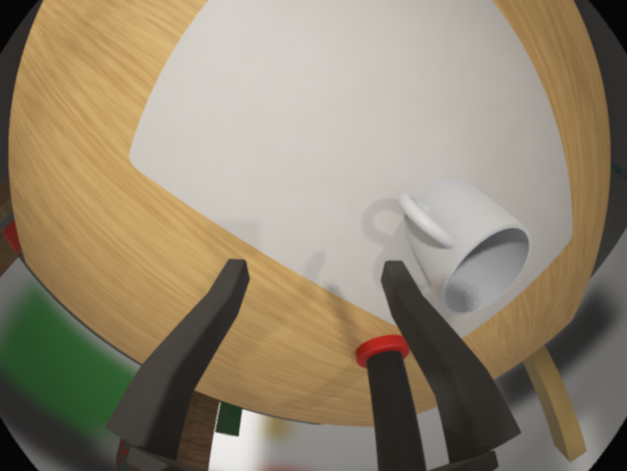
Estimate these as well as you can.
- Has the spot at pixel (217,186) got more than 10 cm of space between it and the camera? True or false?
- true
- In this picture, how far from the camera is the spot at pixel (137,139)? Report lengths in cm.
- 14.8 cm
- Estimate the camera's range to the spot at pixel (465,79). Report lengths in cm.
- 12.4 cm
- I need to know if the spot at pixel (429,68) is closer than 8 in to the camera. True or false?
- true
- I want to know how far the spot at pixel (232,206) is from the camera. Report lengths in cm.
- 18.9 cm
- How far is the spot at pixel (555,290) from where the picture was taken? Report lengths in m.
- 0.294 m
